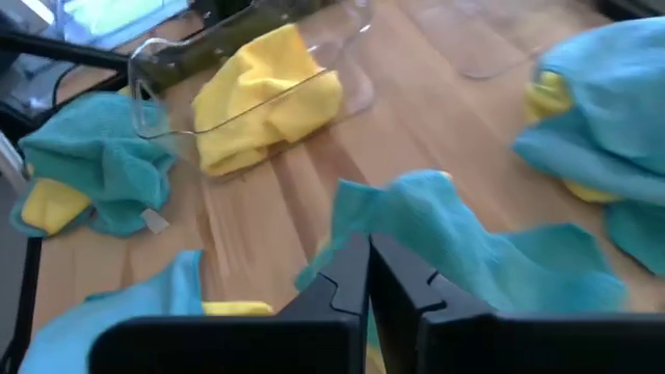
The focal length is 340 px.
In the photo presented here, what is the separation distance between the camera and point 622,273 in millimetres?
255

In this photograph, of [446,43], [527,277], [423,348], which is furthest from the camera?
[446,43]

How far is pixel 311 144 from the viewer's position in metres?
0.394

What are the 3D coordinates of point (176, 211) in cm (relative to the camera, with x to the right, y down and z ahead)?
(-19.3, 2.8, 39.8)

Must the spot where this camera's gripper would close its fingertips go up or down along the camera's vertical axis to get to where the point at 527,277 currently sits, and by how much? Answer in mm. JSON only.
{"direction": "down", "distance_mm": 49}

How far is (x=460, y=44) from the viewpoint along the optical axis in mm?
407

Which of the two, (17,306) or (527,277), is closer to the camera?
(527,277)

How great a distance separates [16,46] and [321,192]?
414 millimetres

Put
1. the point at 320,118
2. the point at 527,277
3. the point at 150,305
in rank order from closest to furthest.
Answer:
the point at 527,277 < the point at 150,305 < the point at 320,118

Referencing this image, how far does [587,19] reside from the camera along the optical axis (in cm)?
37.4

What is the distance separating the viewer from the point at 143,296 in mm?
334

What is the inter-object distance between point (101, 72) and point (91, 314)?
17.89 inches

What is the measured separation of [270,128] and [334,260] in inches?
12.56

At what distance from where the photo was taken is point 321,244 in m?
0.331

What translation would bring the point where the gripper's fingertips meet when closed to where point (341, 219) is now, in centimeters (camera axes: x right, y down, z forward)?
(-0.8, 0.9, 18.4)

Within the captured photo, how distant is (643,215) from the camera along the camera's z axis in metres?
0.256

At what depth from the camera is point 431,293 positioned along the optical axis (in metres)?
0.066

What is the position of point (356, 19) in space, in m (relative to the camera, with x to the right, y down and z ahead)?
(0.026, -0.242, 0.482)

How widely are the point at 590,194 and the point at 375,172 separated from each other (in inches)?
7.35

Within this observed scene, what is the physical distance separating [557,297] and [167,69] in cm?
54.5

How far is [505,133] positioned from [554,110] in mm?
53

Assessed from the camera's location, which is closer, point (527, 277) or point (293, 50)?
point (527, 277)

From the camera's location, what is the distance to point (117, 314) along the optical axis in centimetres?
31.4

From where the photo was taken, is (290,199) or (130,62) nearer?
(290,199)

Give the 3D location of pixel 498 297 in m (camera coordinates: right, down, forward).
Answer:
(0.109, 0.076, 0.230)

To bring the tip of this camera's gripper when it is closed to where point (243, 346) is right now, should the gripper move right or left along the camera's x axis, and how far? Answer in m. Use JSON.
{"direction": "left", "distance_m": 0.020}

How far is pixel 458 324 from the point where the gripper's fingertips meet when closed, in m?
0.062
